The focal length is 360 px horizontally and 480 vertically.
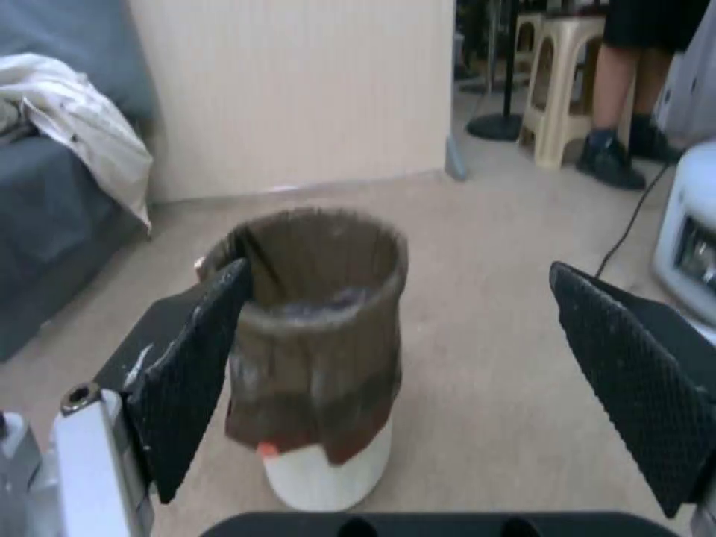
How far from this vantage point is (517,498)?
45.5 centimetres

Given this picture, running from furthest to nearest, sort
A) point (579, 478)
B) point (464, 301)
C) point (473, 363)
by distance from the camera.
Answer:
point (464, 301) > point (473, 363) > point (579, 478)

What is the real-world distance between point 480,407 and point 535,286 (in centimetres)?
36.2

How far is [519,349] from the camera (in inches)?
26.49

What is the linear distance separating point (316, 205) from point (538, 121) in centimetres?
94.8

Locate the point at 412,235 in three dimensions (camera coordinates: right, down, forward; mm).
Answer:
(158, -80, 1072)

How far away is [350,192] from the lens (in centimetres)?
138.0

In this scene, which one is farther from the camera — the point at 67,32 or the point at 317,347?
the point at 67,32

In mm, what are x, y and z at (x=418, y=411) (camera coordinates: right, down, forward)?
(95, 164, 575)

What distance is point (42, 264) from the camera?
2.662 feet

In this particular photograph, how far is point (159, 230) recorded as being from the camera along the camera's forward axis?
48.79 inches

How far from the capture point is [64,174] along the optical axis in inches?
34.65

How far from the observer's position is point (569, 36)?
132.3cm

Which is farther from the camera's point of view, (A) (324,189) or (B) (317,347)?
(A) (324,189)

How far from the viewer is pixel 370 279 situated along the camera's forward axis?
538mm

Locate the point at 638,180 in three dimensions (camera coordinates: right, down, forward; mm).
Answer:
(960, -236, 1241)

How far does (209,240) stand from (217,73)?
476 millimetres

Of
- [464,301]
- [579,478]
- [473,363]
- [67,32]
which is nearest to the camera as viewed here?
[579,478]

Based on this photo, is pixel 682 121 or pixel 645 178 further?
pixel 682 121

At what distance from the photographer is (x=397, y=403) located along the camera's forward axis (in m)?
0.595

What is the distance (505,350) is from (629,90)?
1.075 meters

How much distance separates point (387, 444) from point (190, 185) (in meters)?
1.211

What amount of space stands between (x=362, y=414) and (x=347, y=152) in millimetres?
1150
